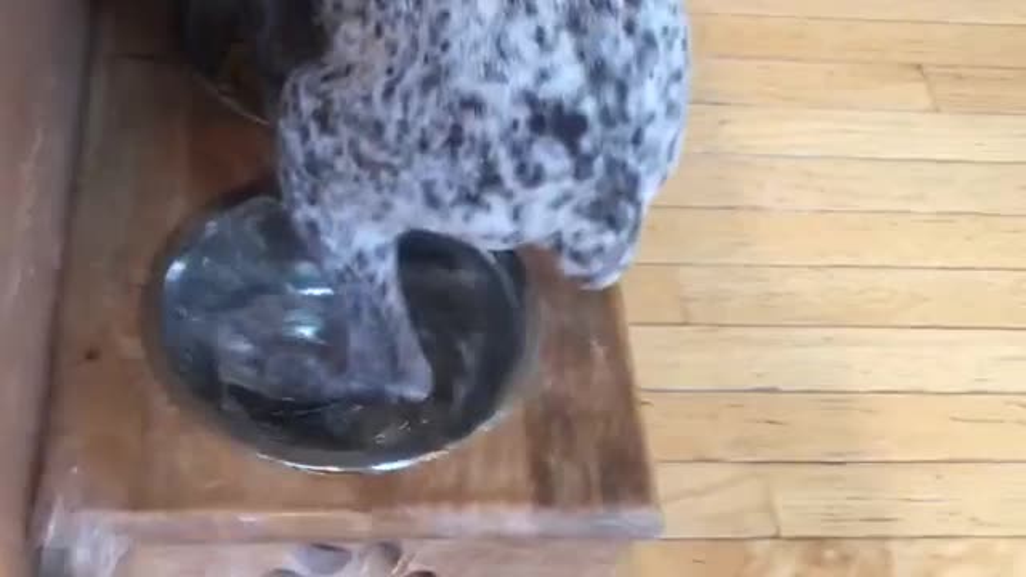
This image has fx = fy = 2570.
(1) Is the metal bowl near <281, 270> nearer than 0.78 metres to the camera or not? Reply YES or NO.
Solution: NO.
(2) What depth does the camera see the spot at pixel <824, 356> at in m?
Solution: 2.25 metres.
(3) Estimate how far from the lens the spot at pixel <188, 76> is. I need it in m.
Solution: 1.81 metres.
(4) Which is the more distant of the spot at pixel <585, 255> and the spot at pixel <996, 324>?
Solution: The spot at pixel <996, 324>.
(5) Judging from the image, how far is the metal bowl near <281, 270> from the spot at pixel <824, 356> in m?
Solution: 0.66 metres.
